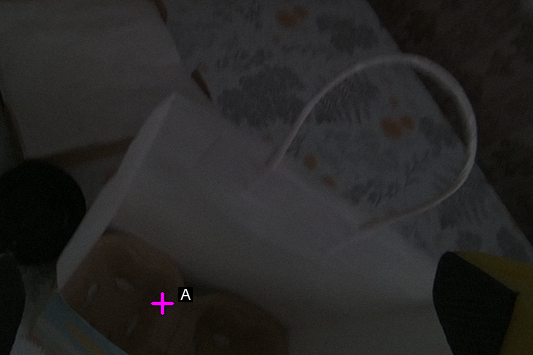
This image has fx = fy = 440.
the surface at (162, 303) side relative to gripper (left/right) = left
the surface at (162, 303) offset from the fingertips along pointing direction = 21.0 cm
